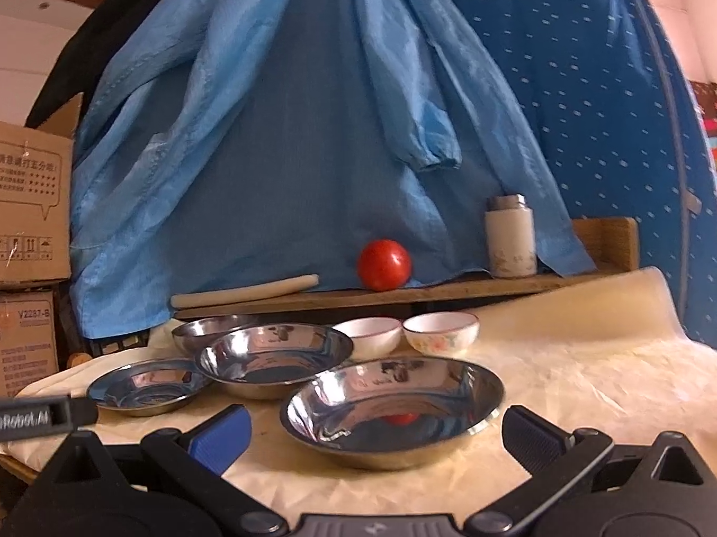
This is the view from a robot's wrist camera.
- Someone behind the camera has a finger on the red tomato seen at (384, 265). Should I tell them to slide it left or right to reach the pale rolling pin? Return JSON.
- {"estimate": "left"}
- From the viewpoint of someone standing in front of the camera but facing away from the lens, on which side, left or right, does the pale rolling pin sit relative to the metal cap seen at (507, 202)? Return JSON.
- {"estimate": "left"}
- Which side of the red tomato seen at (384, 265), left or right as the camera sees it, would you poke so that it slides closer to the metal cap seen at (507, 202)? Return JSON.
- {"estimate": "left"}
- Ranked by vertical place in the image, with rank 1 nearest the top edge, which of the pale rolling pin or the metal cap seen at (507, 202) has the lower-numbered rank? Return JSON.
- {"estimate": "the metal cap"}
